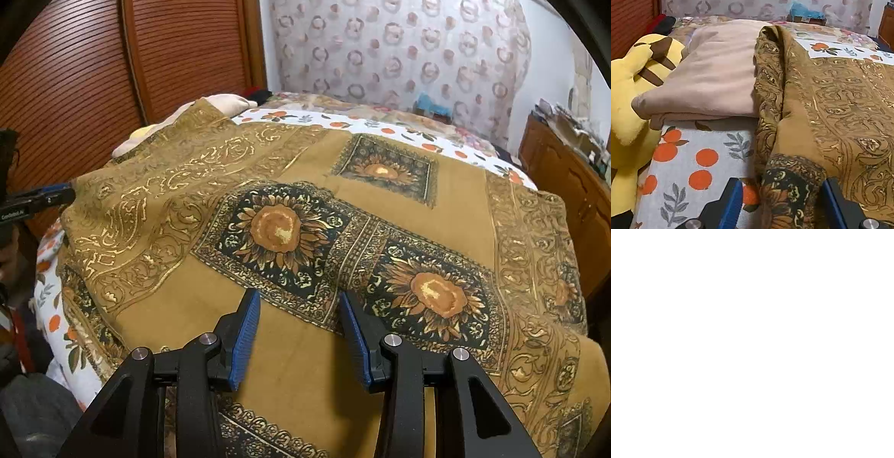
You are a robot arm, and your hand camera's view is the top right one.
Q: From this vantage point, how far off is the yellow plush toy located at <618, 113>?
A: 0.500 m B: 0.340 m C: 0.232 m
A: B
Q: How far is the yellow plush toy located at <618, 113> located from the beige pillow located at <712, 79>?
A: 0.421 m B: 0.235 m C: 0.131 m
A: B
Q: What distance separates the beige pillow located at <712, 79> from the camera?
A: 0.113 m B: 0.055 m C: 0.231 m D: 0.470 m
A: C
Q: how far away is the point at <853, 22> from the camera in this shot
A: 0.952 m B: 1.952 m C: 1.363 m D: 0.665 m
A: B
